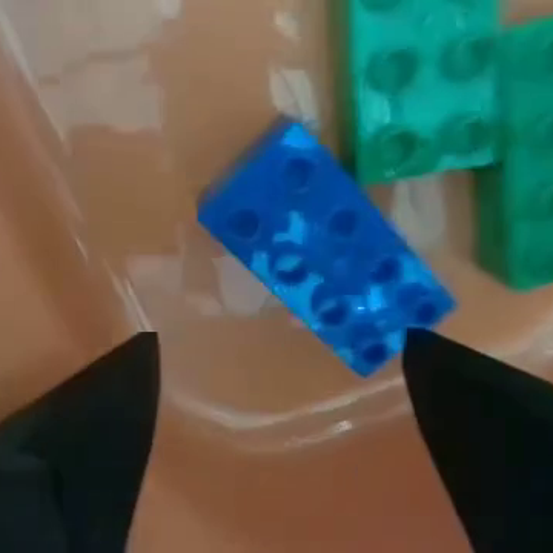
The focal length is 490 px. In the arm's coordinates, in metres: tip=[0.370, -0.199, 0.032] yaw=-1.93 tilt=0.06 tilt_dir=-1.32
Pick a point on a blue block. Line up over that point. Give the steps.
Blue block: pixel (288, 212)
Where the gripper would land: (264, 296)
Gap right in the picture ≈ 0.004 m
Gap up in the picture ≈ 0.027 m
Picture right, in the arm's axes = (cos(yaw), sin(yaw)) = (cos(-1.93), sin(-1.93)) = (-0.352, -0.936)
Picture up, in the arm's axes = (-sin(yaw), cos(yaw)) = (0.936, -0.352)
Move = gap right · picture right + gap up · picture up = 0.004 · (-0.352, -0.936) + 0.027 · (0.936, -0.352) = (0.024, -0.013) m
Goal = tip + move = (0.370, -0.199) + (0.024, -0.013) = (0.394, -0.212) m
Length of the move = √(0.024² + (-0.013)²) = 0.027 m
Already lined up (within 0.02 m)? 0.027 ≥ 0.02, so no
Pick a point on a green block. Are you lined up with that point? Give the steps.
Green block: pixel (417, 86)
Where the gripper would land: (264, 296)
Gap right in the picture ≈ 0.035 m
Gap up in the picture ≈ 0.057 m
Picture right, in the arm's axes = (cos(yaw), sin(yaw)) = (cos(-1.93), sin(-1.93)) = (-0.352, -0.936)
Picture up, in the arm's axes = (-sin(yaw), cos(yaw)) = (0.936, -0.352)
Move = gap right · picture right + gap up · picture up = 0.035 · (-0.352, -0.936) + 0.057 · (0.936, -0.352) = (0.041, -0.053) m
Goal = tip + move = (0.370, -0.199) + (0.041, -0.053) = (0.411, -0.252) m
Length of the move = √(0.041² + (-0.053)²) = 0.067 m
Lined up (within 0.02 m)? 0.067 ≥ 0.02, so no
